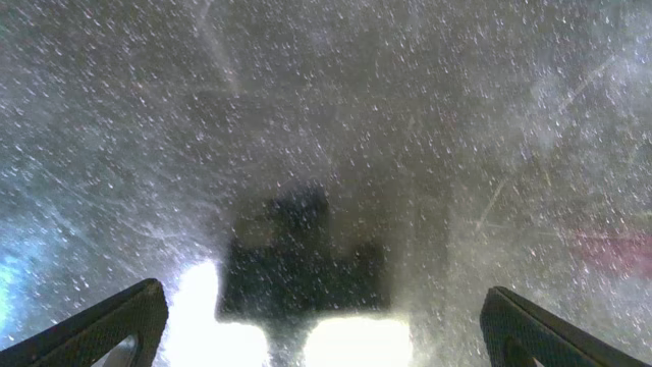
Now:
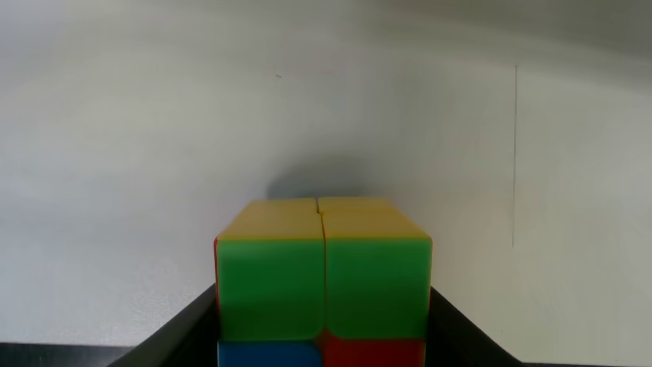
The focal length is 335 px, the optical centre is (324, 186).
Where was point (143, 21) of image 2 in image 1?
out of view
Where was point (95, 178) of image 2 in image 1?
out of view
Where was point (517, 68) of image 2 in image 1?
out of view
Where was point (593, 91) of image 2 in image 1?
out of view
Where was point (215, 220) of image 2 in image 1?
out of view
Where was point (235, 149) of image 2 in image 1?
out of view
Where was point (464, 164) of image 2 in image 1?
out of view
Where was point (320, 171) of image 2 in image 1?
out of view
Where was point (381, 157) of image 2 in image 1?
out of view
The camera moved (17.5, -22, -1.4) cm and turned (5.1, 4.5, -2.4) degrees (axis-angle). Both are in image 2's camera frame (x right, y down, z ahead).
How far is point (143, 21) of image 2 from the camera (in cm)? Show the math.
Same point in image 1: out of view, so can't triangulate
Estimated depth: about 15.0 cm
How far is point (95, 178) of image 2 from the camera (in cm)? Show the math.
Same point in image 1: out of view, so can't triangulate
Estimated depth: about 13.8 cm
